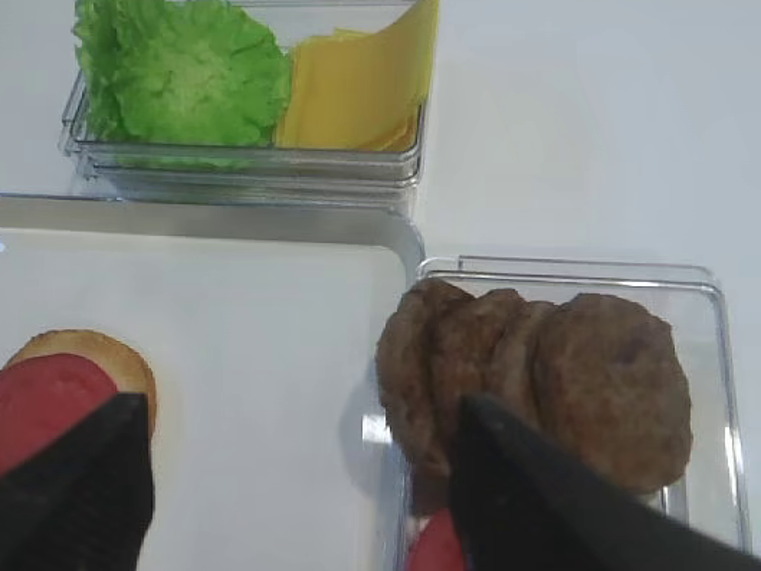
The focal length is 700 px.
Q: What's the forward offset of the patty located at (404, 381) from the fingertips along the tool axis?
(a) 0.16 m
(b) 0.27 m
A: a
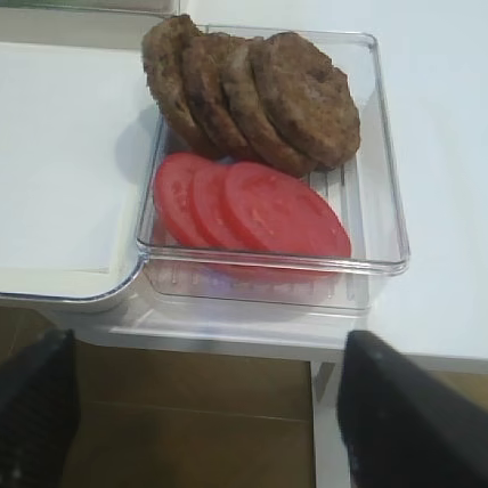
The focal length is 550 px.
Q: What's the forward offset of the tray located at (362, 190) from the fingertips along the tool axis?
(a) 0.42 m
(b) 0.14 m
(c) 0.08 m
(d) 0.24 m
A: d
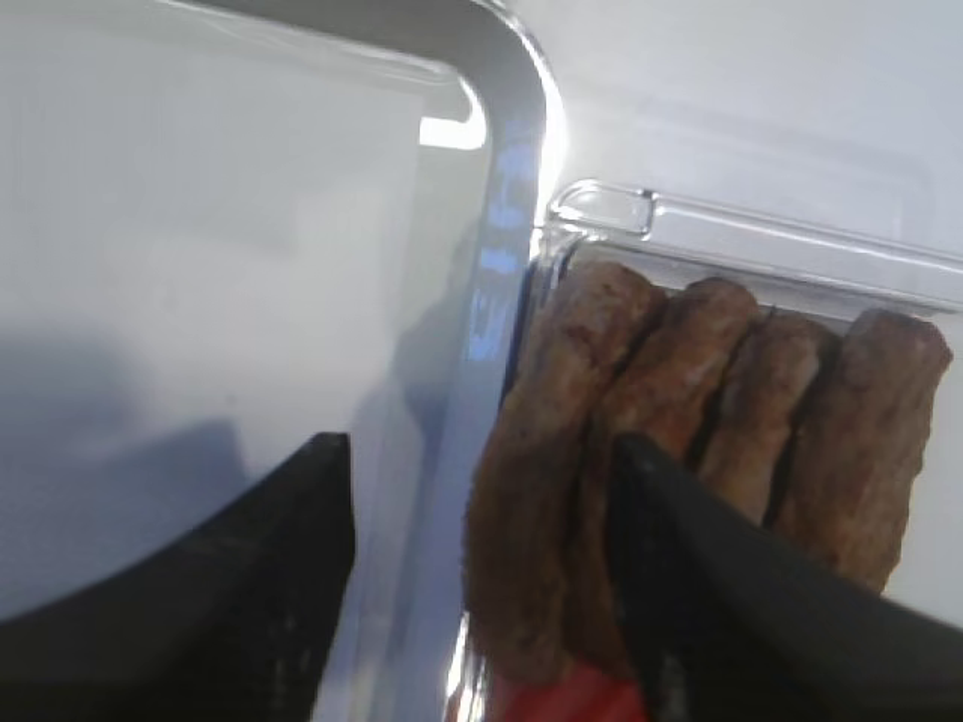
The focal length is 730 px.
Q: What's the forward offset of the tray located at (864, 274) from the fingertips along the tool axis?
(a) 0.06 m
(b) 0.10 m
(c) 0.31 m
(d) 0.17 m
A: b
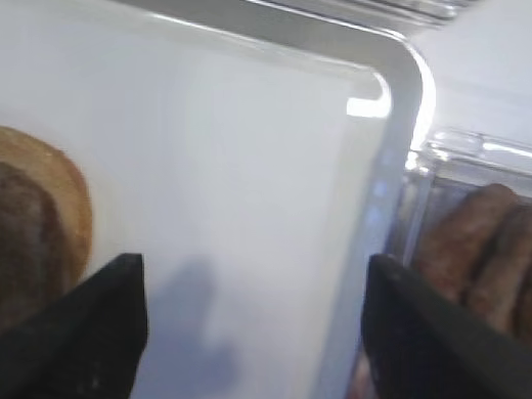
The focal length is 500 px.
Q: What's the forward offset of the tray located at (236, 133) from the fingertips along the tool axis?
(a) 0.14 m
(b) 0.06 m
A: a
